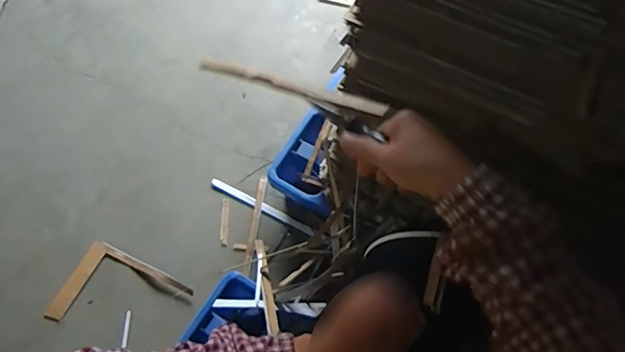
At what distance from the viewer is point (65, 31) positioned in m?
1.31

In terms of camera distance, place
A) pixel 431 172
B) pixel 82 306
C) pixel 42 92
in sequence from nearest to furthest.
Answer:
pixel 431 172 → pixel 82 306 → pixel 42 92

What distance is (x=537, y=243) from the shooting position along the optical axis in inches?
12.48

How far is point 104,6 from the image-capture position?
4.474ft

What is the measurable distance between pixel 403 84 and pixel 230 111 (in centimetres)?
64.5

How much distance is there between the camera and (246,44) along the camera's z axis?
1302mm

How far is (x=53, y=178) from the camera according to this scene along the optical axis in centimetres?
110.1

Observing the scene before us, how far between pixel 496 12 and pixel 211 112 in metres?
0.85

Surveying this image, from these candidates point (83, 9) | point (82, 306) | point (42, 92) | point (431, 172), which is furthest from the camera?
point (83, 9)

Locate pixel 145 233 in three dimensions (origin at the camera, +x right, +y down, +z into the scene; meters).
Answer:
(-0.394, 0.136, 1.061)

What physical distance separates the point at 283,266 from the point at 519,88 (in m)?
0.59

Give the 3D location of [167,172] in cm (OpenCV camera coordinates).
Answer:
(-36.4, -0.8, 112.5)

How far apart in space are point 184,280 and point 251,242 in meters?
0.17

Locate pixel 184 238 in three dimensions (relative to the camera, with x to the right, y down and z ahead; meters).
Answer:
(-0.301, 0.147, 1.057)

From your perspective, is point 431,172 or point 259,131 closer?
point 431,172

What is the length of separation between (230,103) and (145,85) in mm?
240

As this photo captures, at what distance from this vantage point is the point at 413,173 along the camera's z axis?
0.36 meters

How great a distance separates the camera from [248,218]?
106.9cm

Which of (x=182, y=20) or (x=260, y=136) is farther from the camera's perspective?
(x=182, y=20)

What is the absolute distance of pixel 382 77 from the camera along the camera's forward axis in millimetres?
653

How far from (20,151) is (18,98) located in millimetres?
182

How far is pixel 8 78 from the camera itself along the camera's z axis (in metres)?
1.25
